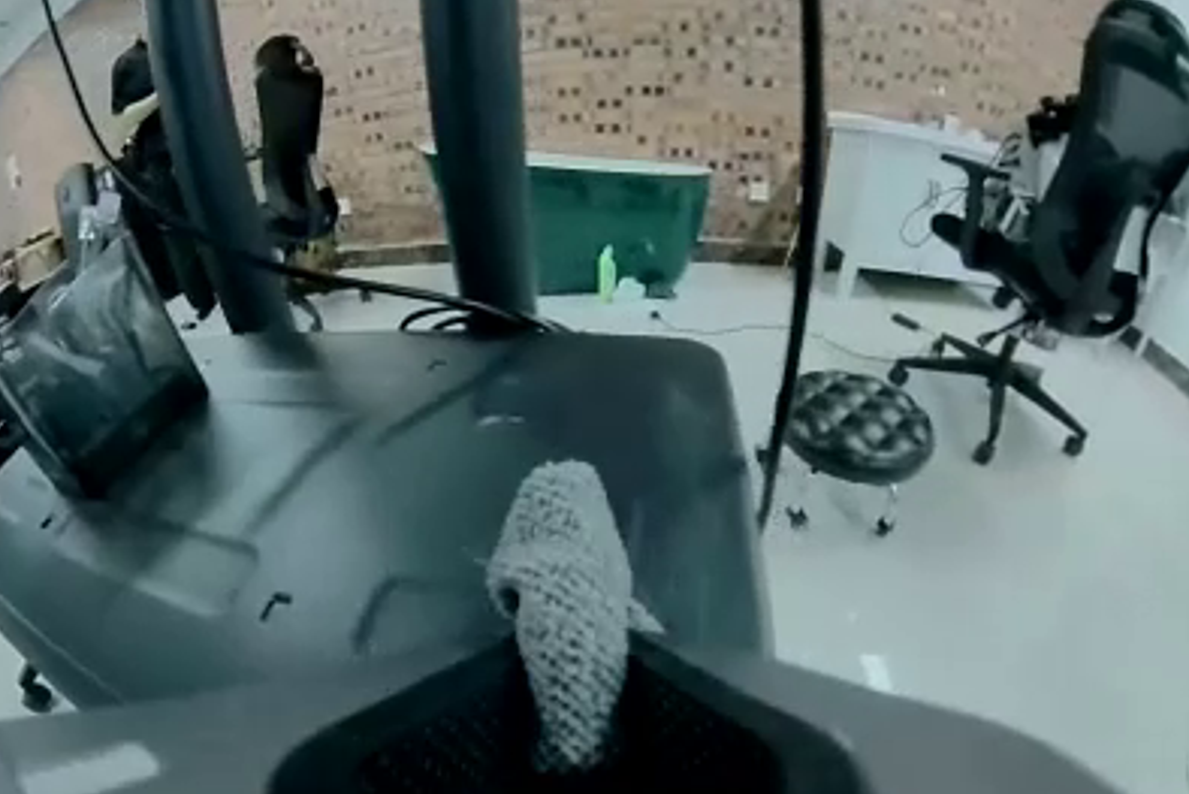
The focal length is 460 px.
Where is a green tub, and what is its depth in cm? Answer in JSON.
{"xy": [586, 206], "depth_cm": 176.0}
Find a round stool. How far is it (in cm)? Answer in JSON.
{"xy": [855, 427], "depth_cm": 81.6}
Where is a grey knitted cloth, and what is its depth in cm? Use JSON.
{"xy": [559, 572], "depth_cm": 8.4}
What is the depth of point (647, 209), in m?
1.792
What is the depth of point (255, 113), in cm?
215.4
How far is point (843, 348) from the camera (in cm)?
154.8
